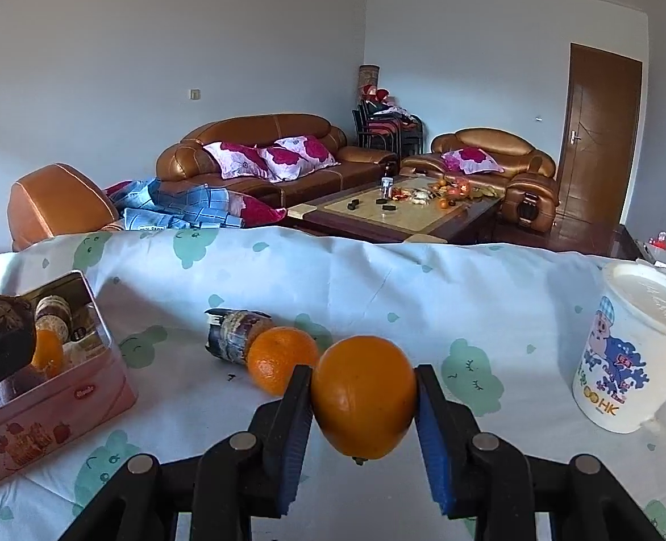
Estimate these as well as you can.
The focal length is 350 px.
- How far does the camera sit from the point at (x=528, y=188)?
- It's about 2.66 m away.
- How far from the camera would you say the point at (x=466, y=36) is?
- 3.21 m.
- Please compare the point at (x=379, y=96) and the point at (x=613, y=273) and say which is nearer to the camera.
- The point at (x=613, y=273) is closest.
- Please give distance of the point at (x=379, y=96) from the point at (x=466, y=36).
- Roughly 1.33 m in a straight line.
- camera to the point at (x=631, y=225) longer than camera to the point at (x=171, y=388)? (Y/N)
- Y
- The point at (x=516, y=226) — depth?
- Its depth is about 2.80 m.
